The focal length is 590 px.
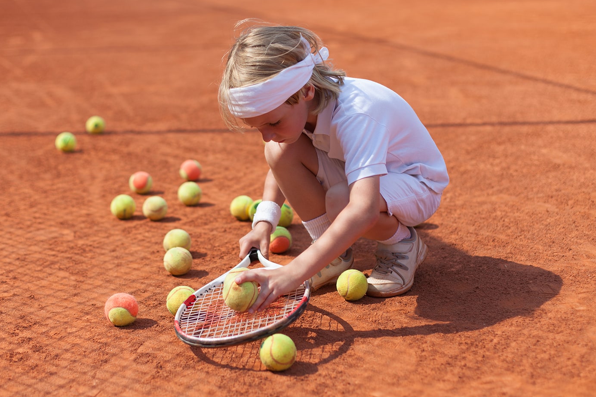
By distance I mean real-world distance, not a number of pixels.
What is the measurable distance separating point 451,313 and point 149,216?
1.92 m

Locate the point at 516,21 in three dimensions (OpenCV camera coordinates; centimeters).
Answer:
(330, -269, 903)

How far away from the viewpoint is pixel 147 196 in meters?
3.90

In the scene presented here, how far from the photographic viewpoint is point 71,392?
1996mm

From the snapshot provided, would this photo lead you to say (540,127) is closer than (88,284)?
No

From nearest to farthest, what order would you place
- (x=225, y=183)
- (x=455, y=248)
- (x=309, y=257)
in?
(x=309, y=257)
(x=455, y=248)
(x=225, y=183)

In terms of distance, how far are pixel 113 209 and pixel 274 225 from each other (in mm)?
1399

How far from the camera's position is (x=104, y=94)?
6.41 m

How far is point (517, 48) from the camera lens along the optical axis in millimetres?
7216

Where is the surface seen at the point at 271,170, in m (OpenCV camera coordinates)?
(-0.12, -0.12, 2.59)

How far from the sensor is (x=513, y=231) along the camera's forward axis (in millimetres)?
2987

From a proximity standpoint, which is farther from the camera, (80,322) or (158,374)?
(80,322)

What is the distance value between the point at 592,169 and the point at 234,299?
2663 millimetres

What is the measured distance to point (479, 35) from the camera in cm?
815

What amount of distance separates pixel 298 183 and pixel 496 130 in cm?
262

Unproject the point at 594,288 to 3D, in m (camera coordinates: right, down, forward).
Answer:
(1.19, 0.36, 2.39)

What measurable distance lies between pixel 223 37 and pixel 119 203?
6.44 meters

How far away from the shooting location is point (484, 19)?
9.42 metres

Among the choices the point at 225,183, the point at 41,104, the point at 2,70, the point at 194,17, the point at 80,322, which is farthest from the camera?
the point at 194,17

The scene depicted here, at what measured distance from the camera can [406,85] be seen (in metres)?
6.06

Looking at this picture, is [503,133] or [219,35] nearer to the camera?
[503,133]

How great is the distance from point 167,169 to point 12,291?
5.87 feet

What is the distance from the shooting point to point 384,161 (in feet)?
6.94
